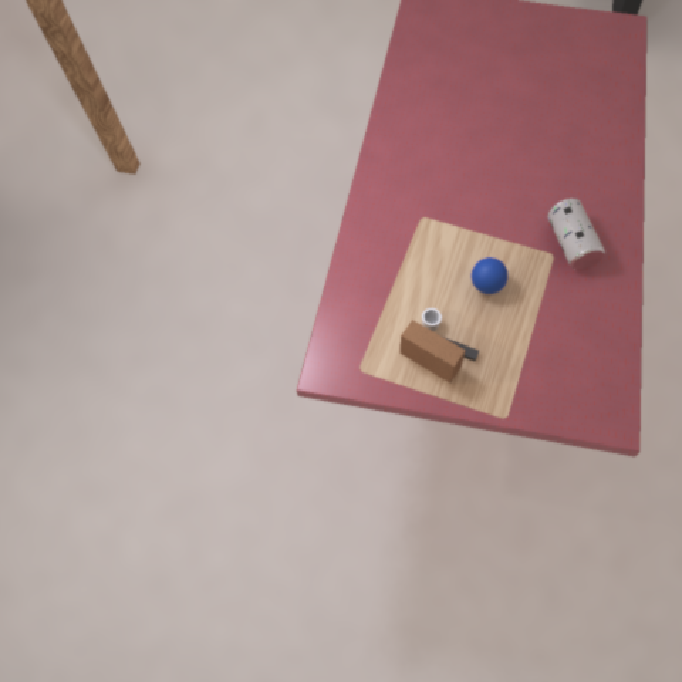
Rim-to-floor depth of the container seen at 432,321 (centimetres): 2.6 cm
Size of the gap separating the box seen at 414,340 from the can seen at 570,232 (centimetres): 28.7 cm
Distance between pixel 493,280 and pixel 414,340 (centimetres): 19.1 cm
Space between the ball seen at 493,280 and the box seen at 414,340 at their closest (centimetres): 13.7 cm
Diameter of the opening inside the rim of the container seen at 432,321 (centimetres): 2.8 cm
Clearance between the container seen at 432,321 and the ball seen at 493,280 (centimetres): 8.4 cm
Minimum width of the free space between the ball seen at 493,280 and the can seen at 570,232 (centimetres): 12.1 cm
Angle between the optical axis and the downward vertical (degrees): 27 degrees
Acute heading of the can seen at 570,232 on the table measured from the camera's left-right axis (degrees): 77 degrees
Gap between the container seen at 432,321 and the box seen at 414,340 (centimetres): 2.6 cm
